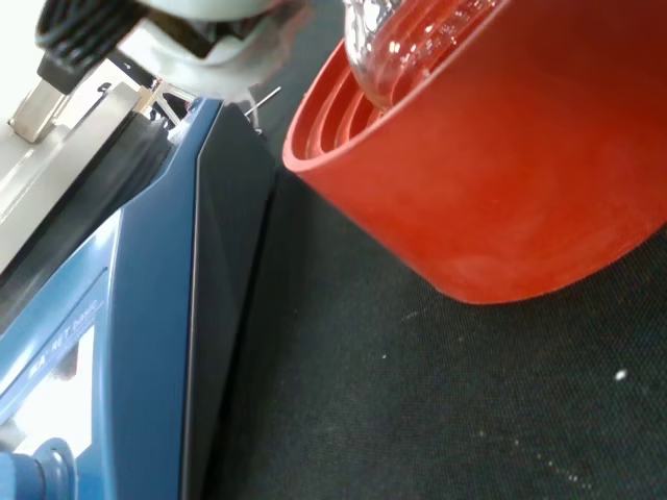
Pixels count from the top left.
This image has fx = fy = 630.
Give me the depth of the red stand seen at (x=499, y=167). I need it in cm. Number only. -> 10.8
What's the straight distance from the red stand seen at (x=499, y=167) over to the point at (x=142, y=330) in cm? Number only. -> 12.1
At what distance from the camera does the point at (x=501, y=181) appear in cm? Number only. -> 11.0
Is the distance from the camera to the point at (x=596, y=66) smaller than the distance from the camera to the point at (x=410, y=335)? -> yes
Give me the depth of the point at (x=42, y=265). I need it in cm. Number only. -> 24.8
